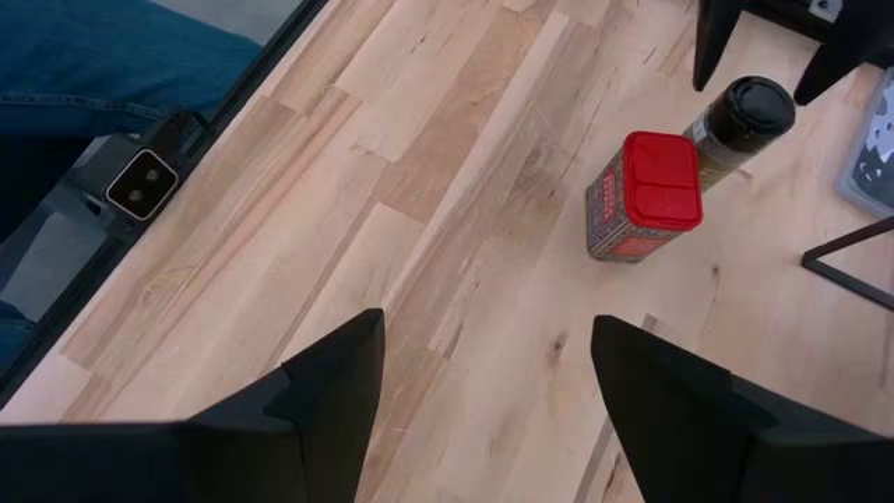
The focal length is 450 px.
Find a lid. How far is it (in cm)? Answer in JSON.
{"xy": [662, 194], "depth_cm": 28.0}
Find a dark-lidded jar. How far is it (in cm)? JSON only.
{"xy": [746, 119], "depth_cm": 27.4}
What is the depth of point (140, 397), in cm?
30.3
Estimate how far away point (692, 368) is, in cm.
7.7
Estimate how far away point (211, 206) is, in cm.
34.7
